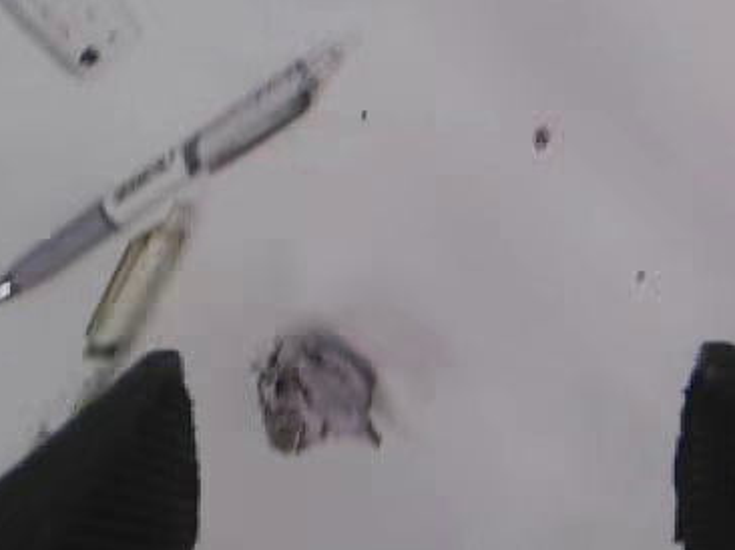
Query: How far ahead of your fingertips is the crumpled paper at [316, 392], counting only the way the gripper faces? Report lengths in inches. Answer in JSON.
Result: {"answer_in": 6.2}
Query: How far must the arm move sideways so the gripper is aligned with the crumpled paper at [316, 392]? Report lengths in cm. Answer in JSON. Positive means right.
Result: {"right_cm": -3.4}
